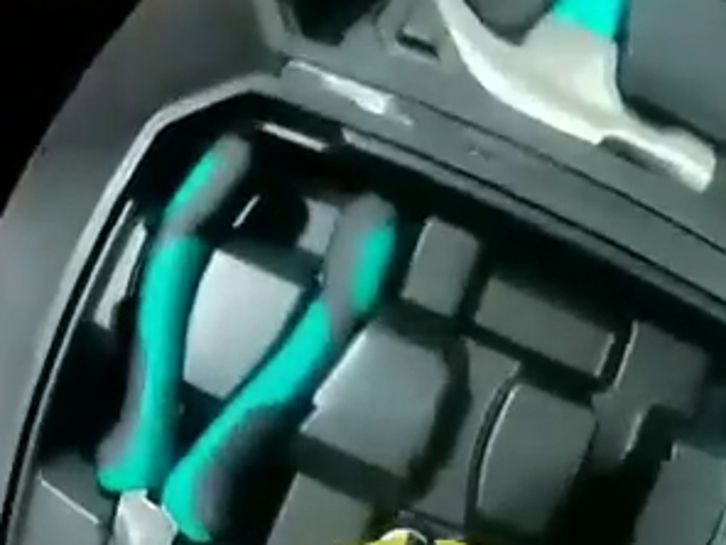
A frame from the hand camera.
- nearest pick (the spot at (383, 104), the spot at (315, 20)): spot at (383, 104)
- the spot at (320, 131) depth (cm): 12.8
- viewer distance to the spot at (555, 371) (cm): 13.4
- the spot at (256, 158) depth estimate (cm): 13.0
